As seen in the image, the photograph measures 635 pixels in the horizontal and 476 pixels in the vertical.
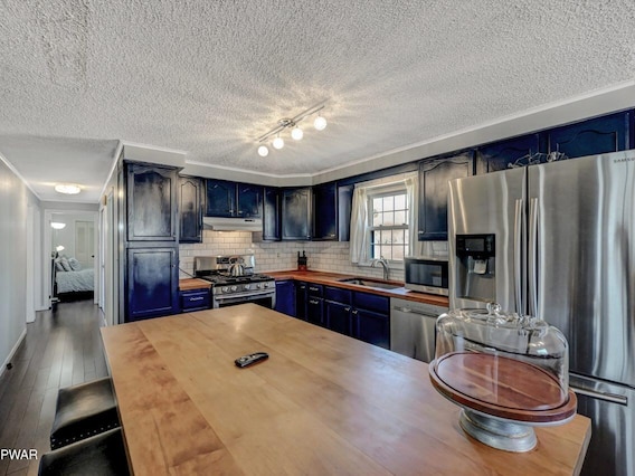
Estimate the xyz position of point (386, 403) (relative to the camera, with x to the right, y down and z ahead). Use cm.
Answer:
(23, 55, 103)

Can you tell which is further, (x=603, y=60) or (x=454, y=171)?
(x=454, y=171)

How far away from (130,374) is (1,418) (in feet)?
7.32

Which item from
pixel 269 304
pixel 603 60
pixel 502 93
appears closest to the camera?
pixel 603 60

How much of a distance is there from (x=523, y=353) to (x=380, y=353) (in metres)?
0.59

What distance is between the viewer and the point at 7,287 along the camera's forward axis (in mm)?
3459

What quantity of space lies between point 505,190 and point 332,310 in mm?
2294

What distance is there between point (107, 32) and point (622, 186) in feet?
8.82

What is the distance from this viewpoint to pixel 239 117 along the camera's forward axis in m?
2.46

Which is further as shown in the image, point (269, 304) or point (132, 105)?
point (269, 304)

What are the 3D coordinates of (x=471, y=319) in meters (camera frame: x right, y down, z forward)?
(0.60, 0.32, 1.21)

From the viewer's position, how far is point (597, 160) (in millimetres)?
1739

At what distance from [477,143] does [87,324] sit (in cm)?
623

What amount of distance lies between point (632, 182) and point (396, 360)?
5.08 feet

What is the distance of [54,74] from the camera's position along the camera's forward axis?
1762 millimetres

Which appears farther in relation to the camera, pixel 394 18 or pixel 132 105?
pixel 132 105

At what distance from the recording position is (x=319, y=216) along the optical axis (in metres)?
4.52

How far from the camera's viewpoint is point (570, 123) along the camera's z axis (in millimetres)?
2208

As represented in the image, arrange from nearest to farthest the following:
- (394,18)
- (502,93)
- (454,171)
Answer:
(394,18) → (502,93) → (454,171)

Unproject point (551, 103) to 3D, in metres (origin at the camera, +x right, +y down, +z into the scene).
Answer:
(1.69, -0.98, 2.26)

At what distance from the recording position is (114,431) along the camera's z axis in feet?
3.90

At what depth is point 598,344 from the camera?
5.56ft

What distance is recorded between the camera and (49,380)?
121 inches
